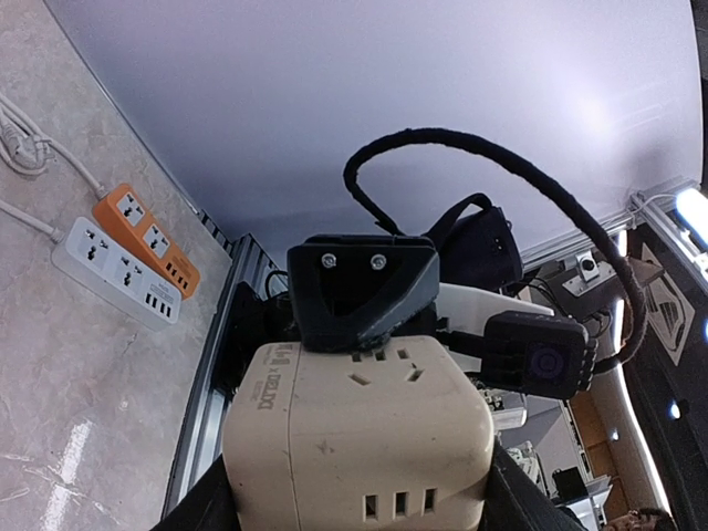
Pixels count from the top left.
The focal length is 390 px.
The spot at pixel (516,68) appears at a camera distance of 493 millimeters.
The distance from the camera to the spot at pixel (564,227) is 701 millimeters.
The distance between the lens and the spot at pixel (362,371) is 91 millimeters.
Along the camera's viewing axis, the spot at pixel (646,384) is 3322 millimeters out.
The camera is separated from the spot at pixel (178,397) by 402 millimeters.
